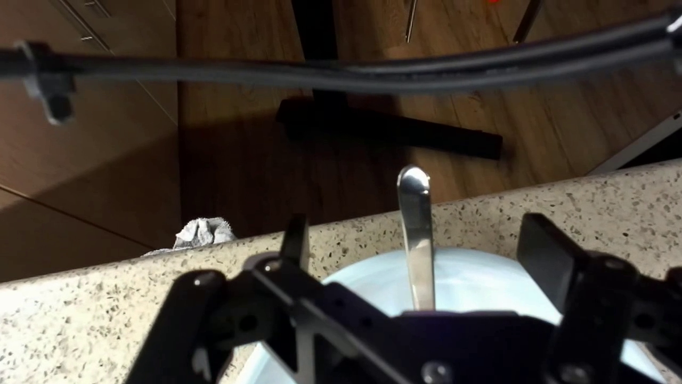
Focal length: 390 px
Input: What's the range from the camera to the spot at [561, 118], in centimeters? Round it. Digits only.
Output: 120
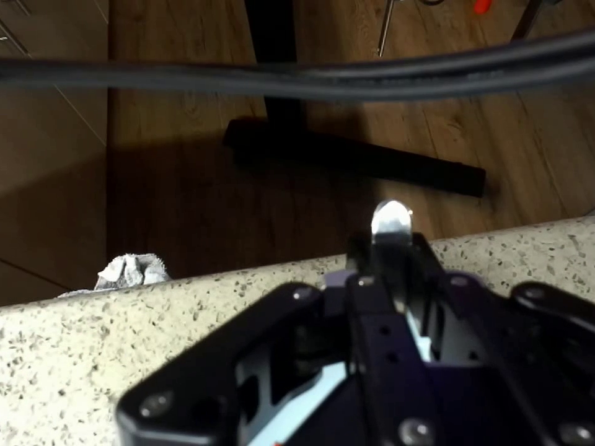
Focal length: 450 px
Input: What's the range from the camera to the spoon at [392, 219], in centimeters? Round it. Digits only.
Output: 16
